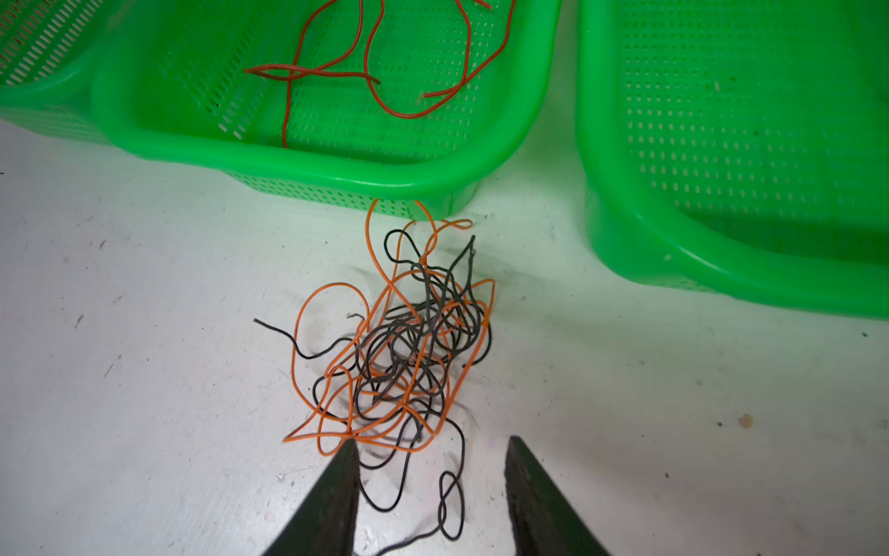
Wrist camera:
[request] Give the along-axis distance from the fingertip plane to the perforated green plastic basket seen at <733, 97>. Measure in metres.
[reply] Approximately 0.189 metres.
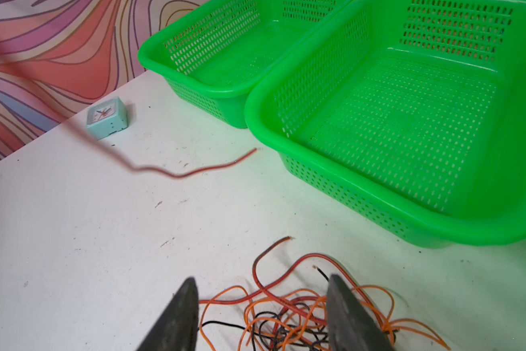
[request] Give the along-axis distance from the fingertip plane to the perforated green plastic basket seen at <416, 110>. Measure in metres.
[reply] Approximately 0.285 metres.
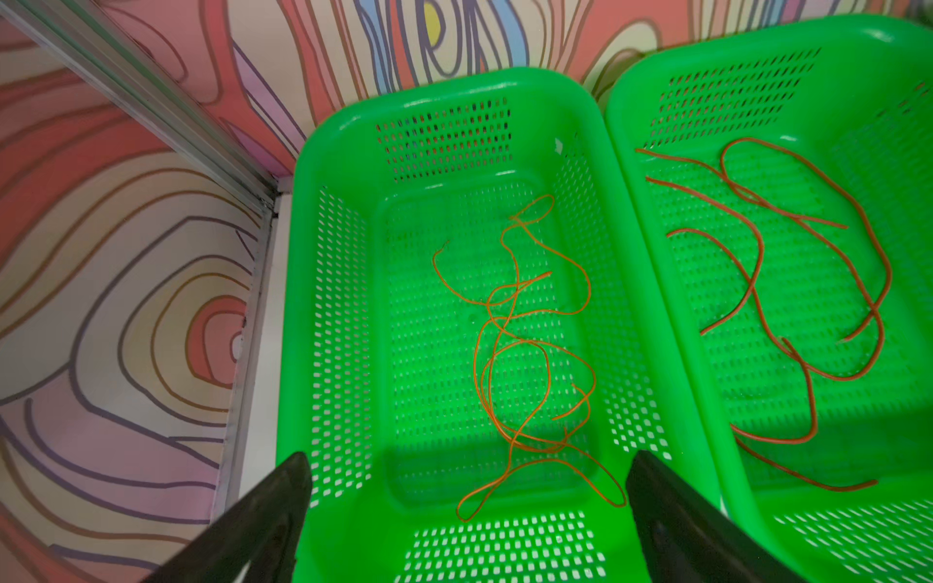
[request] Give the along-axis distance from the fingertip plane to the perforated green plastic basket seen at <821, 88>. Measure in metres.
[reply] Approximately 0.278 metres.
